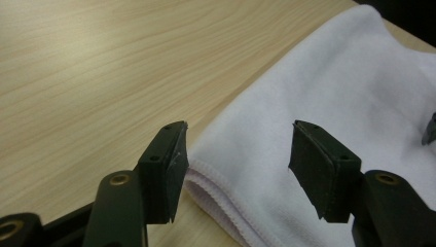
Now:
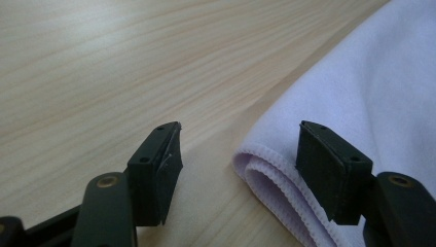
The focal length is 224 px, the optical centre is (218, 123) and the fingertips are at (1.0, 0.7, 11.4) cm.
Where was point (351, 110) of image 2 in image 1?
[279, 120]
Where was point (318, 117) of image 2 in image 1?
[251, 127]
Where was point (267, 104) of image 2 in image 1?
[208, 120]
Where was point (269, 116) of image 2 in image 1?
[208, 132]
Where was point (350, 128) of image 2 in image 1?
[278, 135]
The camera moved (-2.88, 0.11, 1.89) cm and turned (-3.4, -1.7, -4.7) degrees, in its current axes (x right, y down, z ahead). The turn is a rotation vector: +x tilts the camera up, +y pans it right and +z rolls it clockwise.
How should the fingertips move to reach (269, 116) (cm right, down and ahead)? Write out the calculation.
Same point in image 1: (208, 132)
Lens distortion: small
Corrected for the turn = (208, 132) rotated by (3.4, 1.7, 4.7) degrees = (214, 118)
Parallax in x = 214 - 269 = -55 px
Pixels from centre = 214 - 218 = -4 px
Depth = (focal length * move right - pixels from centre * move ahead) / parallax = (224 * (-2.88) - (-4) * 1.89) / (-55) = (-645.12 - (-7.56)) / (-55) = -637.56 / (-55) = 11.6 cm
Right of the camera = (x - centre x) * depth / focal length = (269 - 218) * 11.6 / 224 = 2.6 cm
Down from the camera = (y - centre y) * depth / focal length = (116 - 123) * 11.6 / 224 = -0.4 cm
Offset = (right, down, depth) - fingertips = (2.6, -0.4, 11.6) - (1.0, 0.7, 11.4) = (1.6, -1.1, 0.2) cm
Would the fingertips close on that exact spot? maybe
